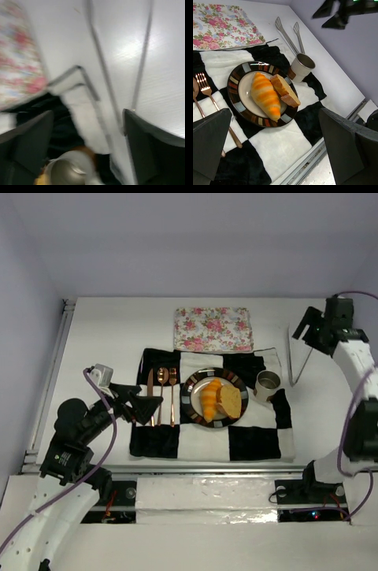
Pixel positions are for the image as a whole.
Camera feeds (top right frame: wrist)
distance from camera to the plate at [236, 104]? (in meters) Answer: Approx. 0.373 meters
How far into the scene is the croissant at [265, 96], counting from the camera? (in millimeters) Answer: Approx. 395 millimeters
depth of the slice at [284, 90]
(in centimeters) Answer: Approx. 40.3 centimeters
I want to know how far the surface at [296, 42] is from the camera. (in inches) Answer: Approx. 28.6 inches
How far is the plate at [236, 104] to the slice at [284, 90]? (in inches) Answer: Approx. 5.1 inches
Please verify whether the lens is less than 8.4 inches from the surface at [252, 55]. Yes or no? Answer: No
